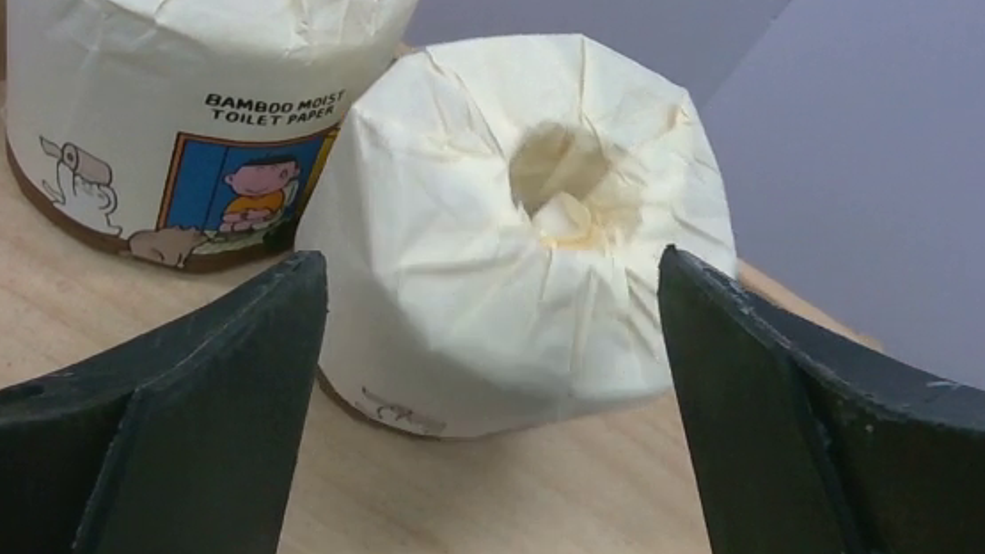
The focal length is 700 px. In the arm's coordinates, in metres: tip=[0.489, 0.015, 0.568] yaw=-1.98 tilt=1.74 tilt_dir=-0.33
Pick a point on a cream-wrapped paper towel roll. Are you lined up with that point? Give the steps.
Cream-wrapped paper towel roll: pixel (208, 0)
Going straight down, the gripper lands at: (486, 265)
Gap right in the image ≈ -0.079 m
Gap up in the image ≈ 0.063 m
Image right, in the arm's axes = (cos(yaw), sin(yaw)) = (cos(-1.98), sin(-1.98)) = (-0.398, -0.917)
Image up, in the arm's axes = (-sin(yaw), cos(yaw)) = (0.917, -0.398)
Move = gap right · image right + gap up · image up = -0.079 · (-0.398, -0.917) + 0.063 · (0.917, -0.398) = (0.089, 0.047) m
Goal = tip + move = (0.489, 0.015) + (0.089, 0.047) = (0.578, 0.062) m
Distance to move = √(0.089² + 0.047²) = 0.101 m
Lined up (within 0.02 m)? 0.101 ≥ 0.02, so no
